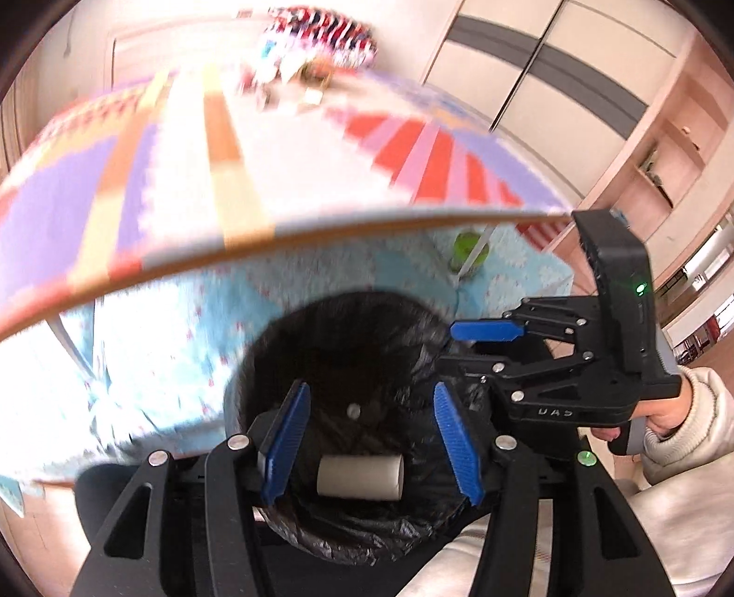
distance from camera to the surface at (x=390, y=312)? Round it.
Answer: 28 cm
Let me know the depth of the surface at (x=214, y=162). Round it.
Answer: 16 cm
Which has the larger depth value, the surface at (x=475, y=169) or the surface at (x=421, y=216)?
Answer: the surface at (x=475, y=169)
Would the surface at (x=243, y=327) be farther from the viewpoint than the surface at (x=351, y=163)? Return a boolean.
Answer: true
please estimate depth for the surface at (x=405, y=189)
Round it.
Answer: 20 cm
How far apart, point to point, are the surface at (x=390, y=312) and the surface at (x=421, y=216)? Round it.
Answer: 12 cm
